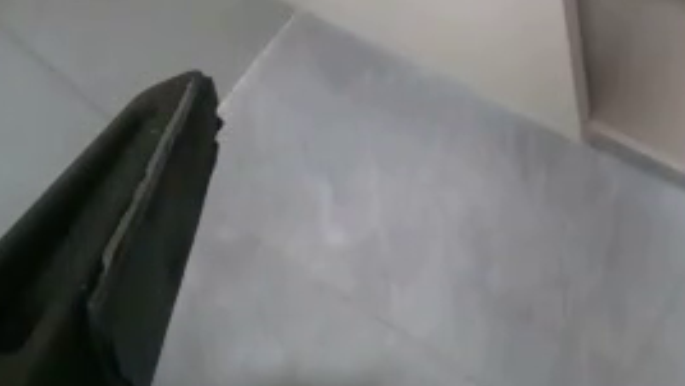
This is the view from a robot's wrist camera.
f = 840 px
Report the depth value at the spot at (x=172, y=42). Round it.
approx. 0.88 m
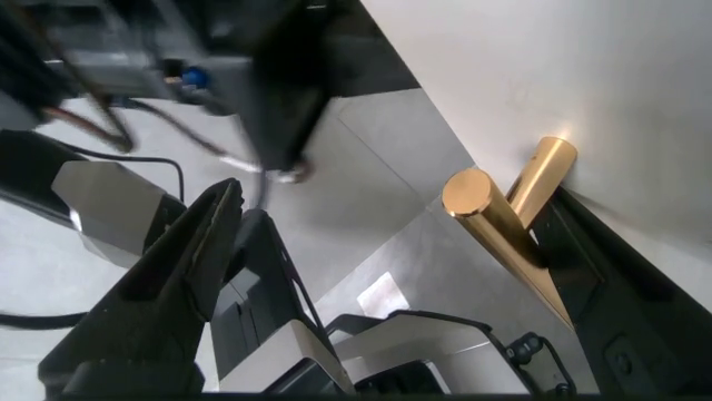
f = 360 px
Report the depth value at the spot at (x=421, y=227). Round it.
approx. 0.88 m
